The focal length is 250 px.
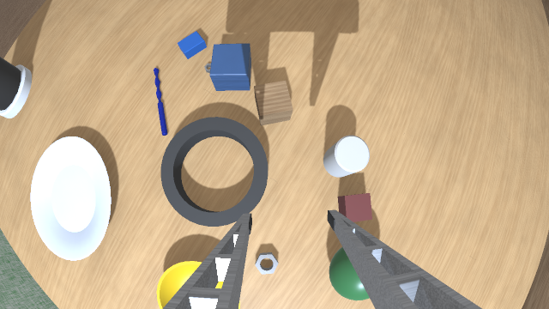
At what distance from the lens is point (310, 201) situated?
24.5cm

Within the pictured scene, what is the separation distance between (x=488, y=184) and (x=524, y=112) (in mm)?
188

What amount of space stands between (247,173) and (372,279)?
188mm

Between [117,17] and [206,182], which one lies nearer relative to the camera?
[206,182]

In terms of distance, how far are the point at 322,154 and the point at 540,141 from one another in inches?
17.30

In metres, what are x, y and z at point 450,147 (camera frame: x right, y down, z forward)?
(0.220, -0.009, 0.263)

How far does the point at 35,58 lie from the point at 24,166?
18.8 cm

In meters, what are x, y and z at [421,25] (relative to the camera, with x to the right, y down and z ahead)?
(0.219, -0.192, 0.297)

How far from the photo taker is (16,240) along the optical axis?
214mm

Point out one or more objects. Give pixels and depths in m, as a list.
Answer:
- cube [273,102]: 0.230 m
- nut [267,269]: 0.224 m
- block [356,207]: 0.223 m
- cylinder [346,156]: 0.208 m

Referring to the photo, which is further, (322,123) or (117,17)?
(117,17)

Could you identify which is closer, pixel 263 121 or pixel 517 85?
pixel 263 121

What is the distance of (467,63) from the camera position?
0.29 m

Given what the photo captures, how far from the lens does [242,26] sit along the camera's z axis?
11.05 inches

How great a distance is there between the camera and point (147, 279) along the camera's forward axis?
22.2 centimetres

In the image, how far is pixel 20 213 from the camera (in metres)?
0.22

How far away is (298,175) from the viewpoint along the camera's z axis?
0.25 m

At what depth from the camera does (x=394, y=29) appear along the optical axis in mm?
291
